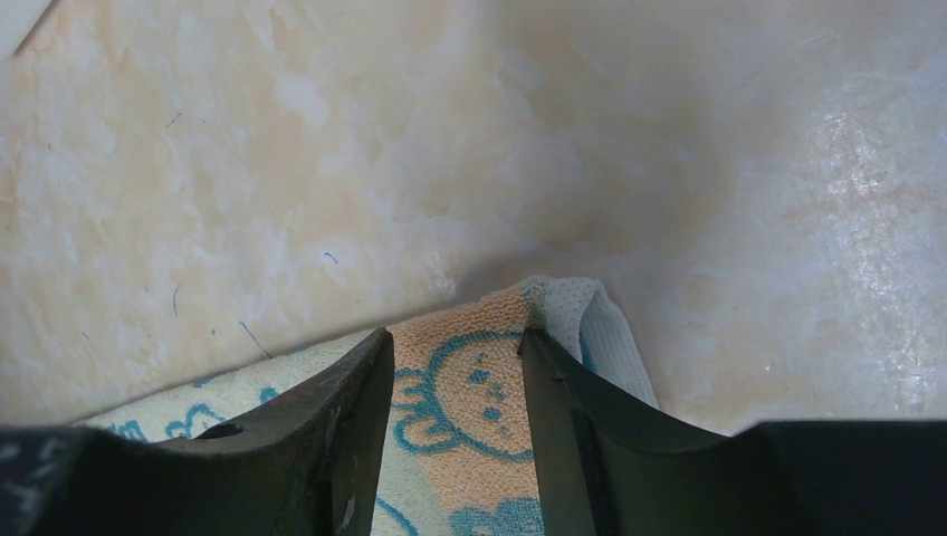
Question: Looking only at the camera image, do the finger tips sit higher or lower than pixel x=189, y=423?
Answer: The finger tips are higher in the camera image.

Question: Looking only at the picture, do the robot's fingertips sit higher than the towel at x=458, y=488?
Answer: Yes.

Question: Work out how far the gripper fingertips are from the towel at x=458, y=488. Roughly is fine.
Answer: Around 7 cm to the towel at x=458, y=488.

